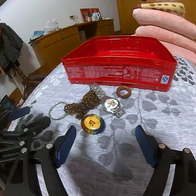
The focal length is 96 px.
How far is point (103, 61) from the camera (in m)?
0.163
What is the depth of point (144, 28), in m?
0.634
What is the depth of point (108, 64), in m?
0.165
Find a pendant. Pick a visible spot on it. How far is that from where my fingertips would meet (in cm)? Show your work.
Where the fingertips would meet: at (106, 129), depth ≈ 12.9 cm
Pendant: at (92, 124), depth ≈ 14.2 cm
Ahead = object depth − fingertip depth = 14.2 − 12.9 = 1.3 cm
Right of the fingertips ≈ -2.1 cm
Down from the fingertips ≈ -0.4 cm
Distance = √(ahead² + right² + down²) = √(1.3² + (-2.1)² + (-0.4)²) = 2.5 cm
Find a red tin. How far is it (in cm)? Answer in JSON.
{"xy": [118, 73], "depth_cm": 17.6}
